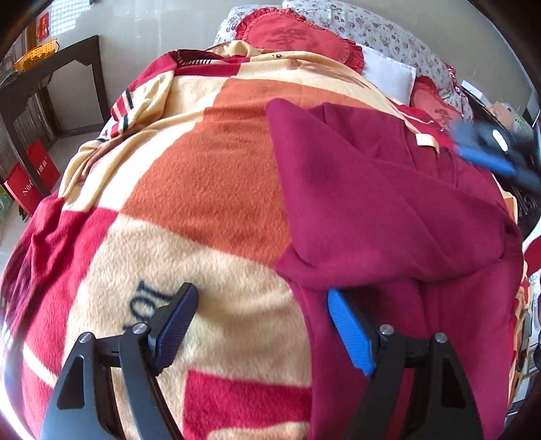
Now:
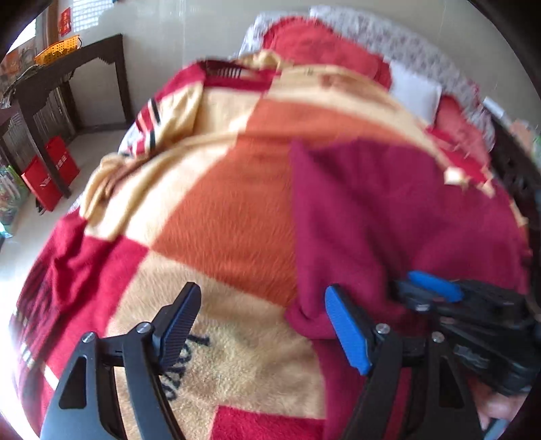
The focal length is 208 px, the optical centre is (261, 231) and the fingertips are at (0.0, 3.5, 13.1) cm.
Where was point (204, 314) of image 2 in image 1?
[169, 270]
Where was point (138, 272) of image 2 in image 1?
[107, 235]
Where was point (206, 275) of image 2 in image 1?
[170, 231]
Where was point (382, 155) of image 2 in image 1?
[349, 117]
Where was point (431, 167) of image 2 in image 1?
[401, 129]
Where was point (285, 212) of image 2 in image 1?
[247, 171]
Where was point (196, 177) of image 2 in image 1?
[164, 147]
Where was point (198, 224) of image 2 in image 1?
[164, 186]
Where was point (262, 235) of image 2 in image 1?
[224, 192]
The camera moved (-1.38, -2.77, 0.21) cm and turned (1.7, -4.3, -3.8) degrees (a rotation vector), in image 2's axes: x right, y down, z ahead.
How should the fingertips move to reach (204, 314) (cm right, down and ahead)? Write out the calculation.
Same point in image 1: (169, 270)
Lens distortion: too large to triangulate
Depth ≈ 11.6 cm
Right of the camera ≈ -3.5 cm
Down from the camera ≈ 5.1 cm
Offset = (right, down, depth) - fingertips = (-3.5, 5.1, 11.6) - (0.0, 3.5, 13.1) = (-3.5, 1.6, -1.5) cm
Would the fingertips close on that exact spot? maybe
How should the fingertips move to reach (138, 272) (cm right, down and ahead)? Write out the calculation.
Same point in image 1: (107, 235)
Lens distortion: too large to triangulate
Depth ≈ 11.7 cm
Right of the camera ≈ -8.0 cm
Down from the camera ≈ 2.7 cm
Offset = (right, down, depth) - fingertips = (-8.0, 2.7, 11.7) - (0.0, 3.5, 13.1) = (-8.0, -0.8, -1.4) cm
Would the fingertips close on that exact spot? no
